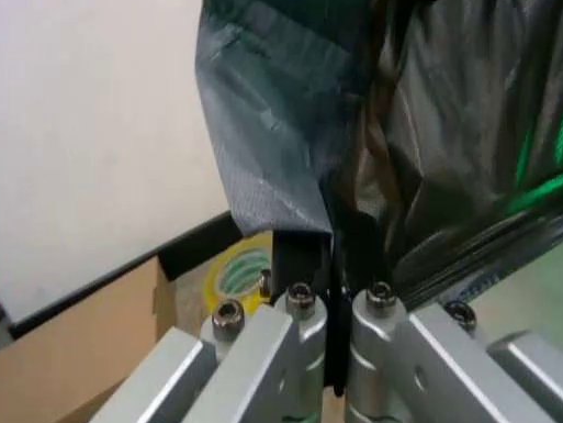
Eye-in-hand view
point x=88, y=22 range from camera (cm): 54.3
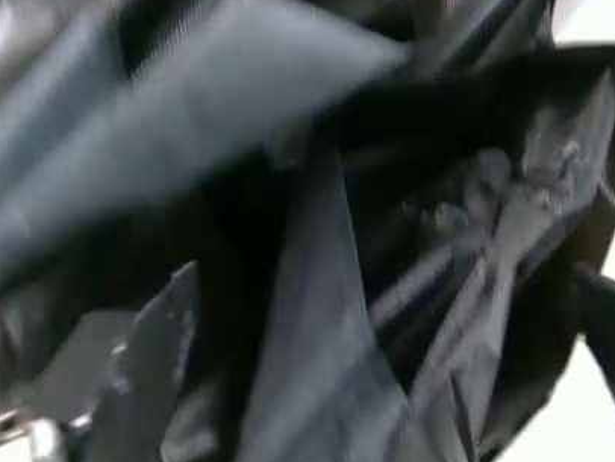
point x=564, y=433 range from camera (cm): 30.1
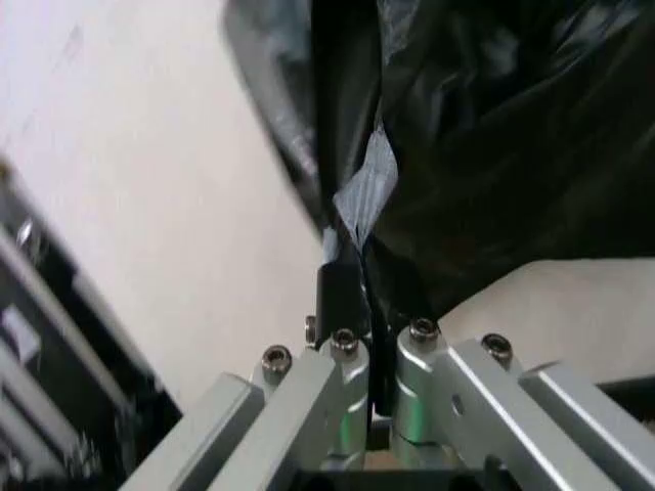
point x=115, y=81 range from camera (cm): 48.4
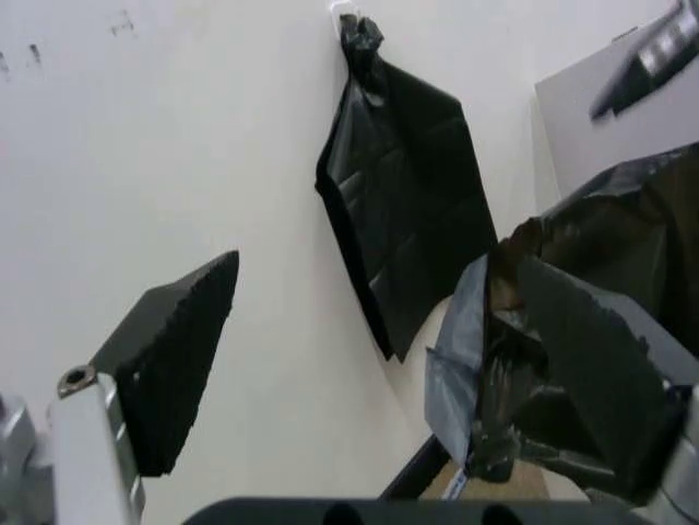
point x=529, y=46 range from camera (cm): 86.0
